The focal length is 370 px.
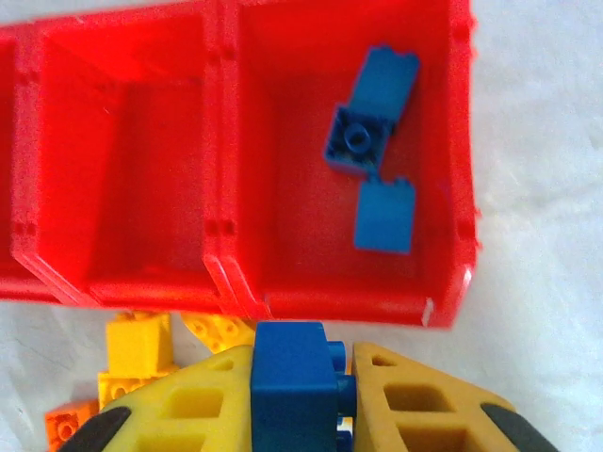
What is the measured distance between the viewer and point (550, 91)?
227 mm

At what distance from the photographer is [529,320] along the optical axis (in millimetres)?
228

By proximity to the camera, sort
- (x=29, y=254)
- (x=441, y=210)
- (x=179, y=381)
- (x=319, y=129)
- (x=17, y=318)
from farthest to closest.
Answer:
1. (x=17, y=318)
2. (x=319, y=129)
3. (x=29, y=254)
4. (x=441, y=210)
5. (x=179, y=381)

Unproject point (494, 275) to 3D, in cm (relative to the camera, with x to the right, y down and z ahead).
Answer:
(12.4, 3.0, 23.2)

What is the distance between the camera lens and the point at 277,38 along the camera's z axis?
214 millimetres

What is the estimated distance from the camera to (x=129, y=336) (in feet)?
0.830

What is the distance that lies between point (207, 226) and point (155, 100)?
14.8 centimetres

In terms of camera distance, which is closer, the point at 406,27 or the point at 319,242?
the point at 406,27

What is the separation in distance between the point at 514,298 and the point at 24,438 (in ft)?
1.299

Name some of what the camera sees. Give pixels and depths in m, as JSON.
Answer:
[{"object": "blue brick", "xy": [292, 382], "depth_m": 0.071}]

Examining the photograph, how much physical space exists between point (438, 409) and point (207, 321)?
8.21 inches

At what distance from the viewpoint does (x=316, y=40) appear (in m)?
0.216

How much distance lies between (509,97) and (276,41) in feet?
0.491

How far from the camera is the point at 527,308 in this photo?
0.228 metres

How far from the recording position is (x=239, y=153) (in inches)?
7.33

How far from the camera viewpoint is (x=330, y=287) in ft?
0.711

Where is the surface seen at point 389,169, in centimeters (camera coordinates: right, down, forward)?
(6.1, -3.8, 24.2)

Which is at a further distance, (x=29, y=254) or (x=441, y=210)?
(x=29, y=254)
